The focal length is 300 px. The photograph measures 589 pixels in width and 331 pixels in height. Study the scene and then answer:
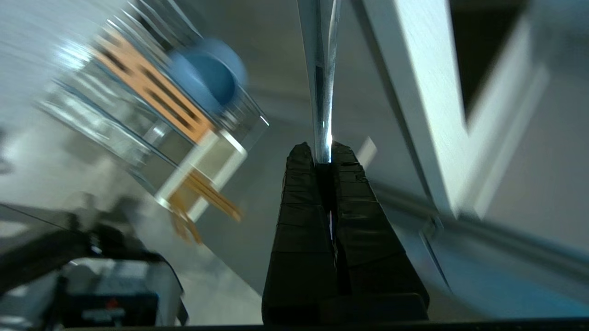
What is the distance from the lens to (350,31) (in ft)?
1.239

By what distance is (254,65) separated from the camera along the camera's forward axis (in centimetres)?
58.7

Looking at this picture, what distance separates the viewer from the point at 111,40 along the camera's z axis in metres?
0.401

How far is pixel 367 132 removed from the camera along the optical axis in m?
0.570

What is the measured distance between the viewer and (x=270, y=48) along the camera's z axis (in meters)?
0.512

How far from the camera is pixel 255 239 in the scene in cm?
52.5

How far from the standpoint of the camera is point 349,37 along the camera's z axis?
386 millimetres

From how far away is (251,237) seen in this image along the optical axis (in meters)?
0.529

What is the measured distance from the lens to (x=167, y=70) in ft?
1.515
